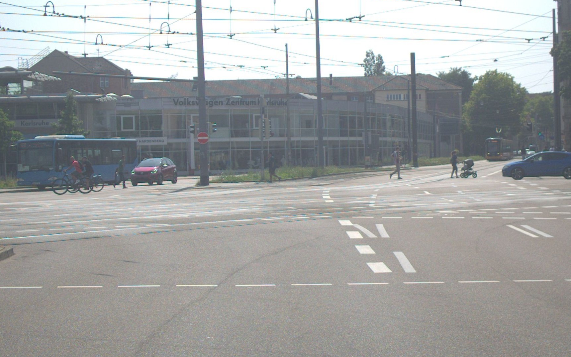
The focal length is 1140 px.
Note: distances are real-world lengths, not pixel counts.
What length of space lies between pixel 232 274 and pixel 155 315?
14.0 ft

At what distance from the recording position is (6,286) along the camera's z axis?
13.7 metres

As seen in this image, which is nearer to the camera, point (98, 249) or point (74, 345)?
point (74, 345)

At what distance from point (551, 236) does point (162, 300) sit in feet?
36.1

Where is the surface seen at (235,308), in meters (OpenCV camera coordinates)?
(-0.52, 1.34, 11.83)

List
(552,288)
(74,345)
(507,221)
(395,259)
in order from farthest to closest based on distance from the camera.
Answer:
(507,221) → (395,259) → (552,288) → (74,345)

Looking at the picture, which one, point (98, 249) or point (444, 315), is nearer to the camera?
point (444, 315)

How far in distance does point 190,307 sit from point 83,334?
2.12m

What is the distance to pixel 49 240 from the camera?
68.8 feet

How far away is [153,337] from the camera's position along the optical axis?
974 centimetres

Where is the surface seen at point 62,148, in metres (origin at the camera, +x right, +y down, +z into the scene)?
(-12.41, -1.65, 63.40)

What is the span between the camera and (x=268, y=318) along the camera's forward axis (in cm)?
1103

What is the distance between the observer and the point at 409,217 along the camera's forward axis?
2647cm

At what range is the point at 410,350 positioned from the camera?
9045 millimetres

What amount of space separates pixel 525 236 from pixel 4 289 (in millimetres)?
11400

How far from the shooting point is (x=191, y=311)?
1158 centimetres

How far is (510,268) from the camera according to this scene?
16.1 meters

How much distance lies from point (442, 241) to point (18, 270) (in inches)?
318

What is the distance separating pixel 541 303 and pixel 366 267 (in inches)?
176

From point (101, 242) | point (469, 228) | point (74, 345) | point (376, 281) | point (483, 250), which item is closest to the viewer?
point (74, 345)

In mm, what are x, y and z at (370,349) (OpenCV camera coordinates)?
(688, 1365, 9173)

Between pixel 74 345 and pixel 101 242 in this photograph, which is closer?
pixel 74 345

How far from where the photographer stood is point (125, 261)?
17.2 meters
